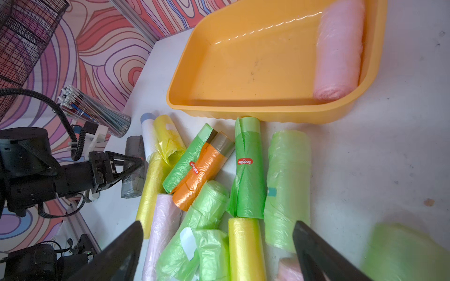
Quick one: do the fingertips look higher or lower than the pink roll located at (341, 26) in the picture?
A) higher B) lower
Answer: B
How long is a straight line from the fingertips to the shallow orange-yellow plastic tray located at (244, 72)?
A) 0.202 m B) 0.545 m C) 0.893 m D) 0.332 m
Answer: D
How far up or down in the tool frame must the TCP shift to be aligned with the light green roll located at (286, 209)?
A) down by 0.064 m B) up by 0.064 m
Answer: A
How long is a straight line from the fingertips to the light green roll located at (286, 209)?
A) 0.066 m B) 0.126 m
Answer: B
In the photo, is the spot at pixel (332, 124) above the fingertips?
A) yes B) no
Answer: A
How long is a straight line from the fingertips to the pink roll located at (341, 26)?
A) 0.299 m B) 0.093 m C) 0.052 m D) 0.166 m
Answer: A
